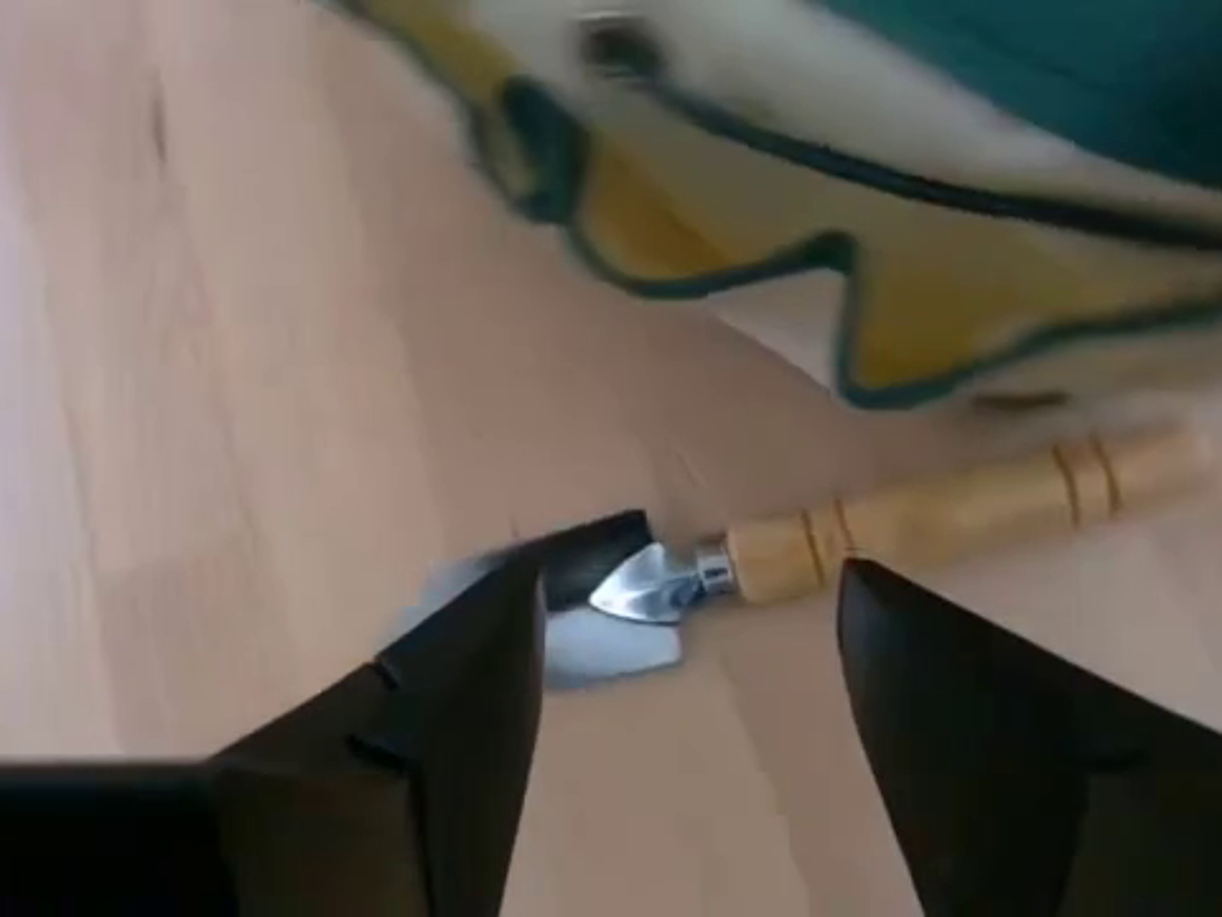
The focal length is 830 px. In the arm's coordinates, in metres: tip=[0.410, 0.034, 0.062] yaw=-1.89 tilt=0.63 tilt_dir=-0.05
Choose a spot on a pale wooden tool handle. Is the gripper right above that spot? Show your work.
Pale wooden tool handle: pixel (945, 518)
Going straight down, the gripper lands at: (734, 622)
Offset right in the image ~ 0.046 m
Offset up in the image ~ 0.021 m
Image right, in the arm's axes = (cos(yaw), sin(yaw)) = (cos(-1.89), sin(-1.89)) = (-0.314, -0.949)
Image up, in the arm's axes = (-sin(yaw), cos(yaw)) = (0.949, -0.314)
Move = offset right * image right + offset up * image up = 0.046 * (-0.314, -0.949) + 0.021 * (0.949, -0.314) = (0.005, -0.050) m
Goal = tip + move = (0.410, 0.034) + (0.005, -0.050) = (0.415, -0.016) m
Distance to move = sqrt(0.005**2 + (-0.050)**2) = 0.050 m
Lined up (within 0.02 m)? 0.050 >= 0.02, so no
